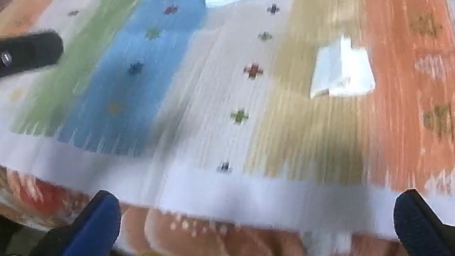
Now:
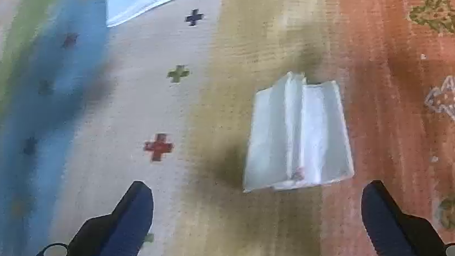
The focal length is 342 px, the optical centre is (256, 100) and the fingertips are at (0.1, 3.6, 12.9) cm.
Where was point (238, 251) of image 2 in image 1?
[306, 125]
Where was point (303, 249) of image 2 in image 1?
[347, 125]
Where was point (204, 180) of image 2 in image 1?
[284, 89]
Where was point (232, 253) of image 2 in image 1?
[302, 127]
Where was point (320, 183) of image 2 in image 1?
[356, 94]
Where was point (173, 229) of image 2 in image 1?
[263, 112]
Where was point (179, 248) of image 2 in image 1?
[266, 123]
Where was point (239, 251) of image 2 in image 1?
[306, 126]
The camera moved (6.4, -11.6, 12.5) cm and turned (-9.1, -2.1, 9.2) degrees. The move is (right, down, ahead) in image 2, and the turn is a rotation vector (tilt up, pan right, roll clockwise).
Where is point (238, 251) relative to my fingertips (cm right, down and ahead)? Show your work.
In image 1: (306, 125)
Lens distortion: significant, but it mostly cancels in the depth
Corrected for the turn = (306, 125) rotated by (9.1, 2.1, -9.2) degrees = (318, 61)
Shift in y = 61 - 251 = -190 px
Pixels from centre = 61 - 100 = -39 px
Depth = (focal length * move down - pixels from centre * move ahead) / shift = (342 * (-11.6) - (-39) * 12.5) / (-190) = (-3967.2 - (-487.5)) / (-190) = -3479.7 / (-190) = 18.3 cm
Right of the camera: about -1.1 cm
Down from the camera: about 8.7 cm
From the fingertips = (right, down, depth) - fingertips = (-1.1, 8.7, 18.3) - (0.1, 3.6, 12.9) = (-1.2, 5.1, 5.4) cm
Is that point where the fingertips would close? no
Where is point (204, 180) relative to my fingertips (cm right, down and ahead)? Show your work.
In image 1: (284, 89)
Lens distortion: small
Corrected for the turn = (284, 89) rotated by (9.1, 2.1, -9.2) degrees = (291, 28)
Shift in y = 28 - 180 = -152 px
Pixels from centre = 28 - 100 = -72 px
Depth = (focal length * move down - pixels from centre * move ahead) / shift = (342 * (-11.6) - (-72) * 12.5) / (-152) = (-3967.2 - (-900)) / (-152) = -3067.2 / (-152) = 20.2 cm
Right of the camera: about -3.2 cm
Down from the camera: about 4.9 cm
From the fingertips = (right, down, depth) - fingertips = (-3.2, 4.9, 20.2) - (0.1, 3.6, 12.9) = (-3.3, 1.3, 7.3) cm
Is that point where the fingertips would close? no
